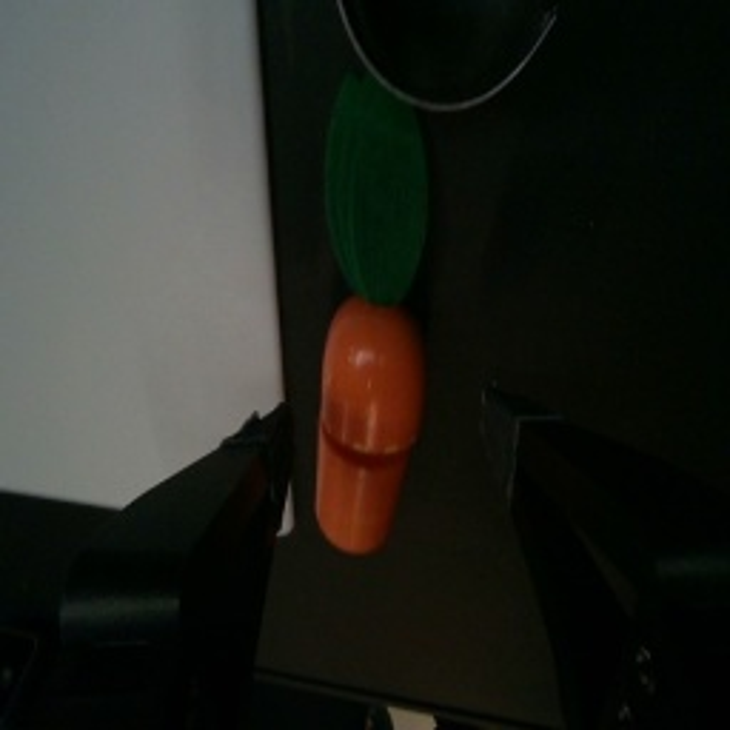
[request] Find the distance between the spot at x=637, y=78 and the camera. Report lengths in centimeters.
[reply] 13.1 cm
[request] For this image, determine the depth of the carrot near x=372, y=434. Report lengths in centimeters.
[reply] 15.8 cm
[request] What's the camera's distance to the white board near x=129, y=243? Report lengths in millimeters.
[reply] 185 mm
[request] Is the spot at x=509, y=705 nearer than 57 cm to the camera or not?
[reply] Yes
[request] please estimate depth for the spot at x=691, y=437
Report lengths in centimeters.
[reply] 16.9 cm
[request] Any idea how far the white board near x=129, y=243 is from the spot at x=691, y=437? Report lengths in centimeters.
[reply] 23.1 cm
